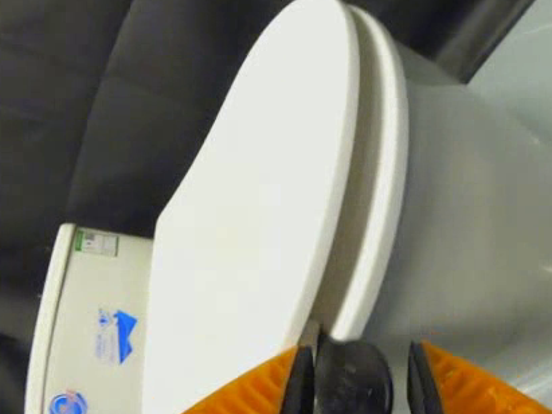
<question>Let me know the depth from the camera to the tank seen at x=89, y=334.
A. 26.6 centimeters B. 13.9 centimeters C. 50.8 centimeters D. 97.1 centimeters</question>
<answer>C.</answer>
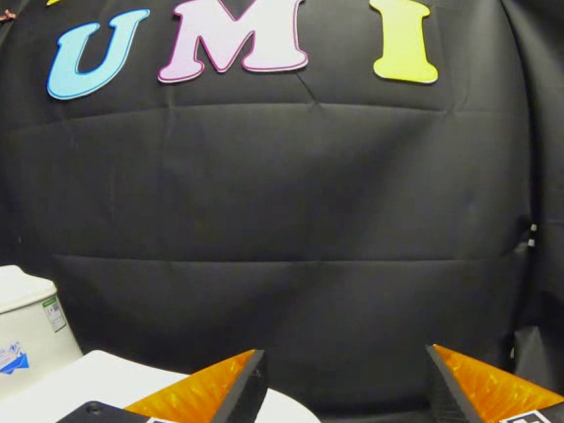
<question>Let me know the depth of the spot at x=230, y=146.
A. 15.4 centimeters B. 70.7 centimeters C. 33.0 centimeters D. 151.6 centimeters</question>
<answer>B.</answer>
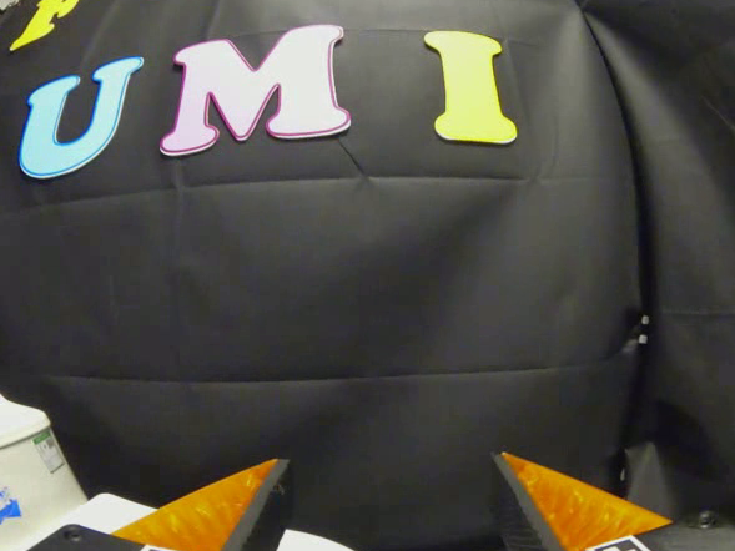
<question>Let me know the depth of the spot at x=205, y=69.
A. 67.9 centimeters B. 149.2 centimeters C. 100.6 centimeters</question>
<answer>A.</answer>
